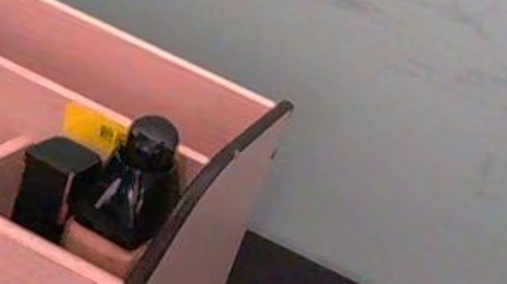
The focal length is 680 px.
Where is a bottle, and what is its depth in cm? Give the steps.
Pixel: (131, 201)
Endpoints: (104, 236), (176, 130)
Size in the image = √((176 − 104)² + (236 − 130)²) = 128 px
Real size ≈ 4.2 cm
Distance = focal length × real size ÷ size in the image = 680 × 4.2 ÷ 128 = 22.3 cm
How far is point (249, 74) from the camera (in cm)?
42.8
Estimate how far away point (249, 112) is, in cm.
29.3
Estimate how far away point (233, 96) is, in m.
0.293
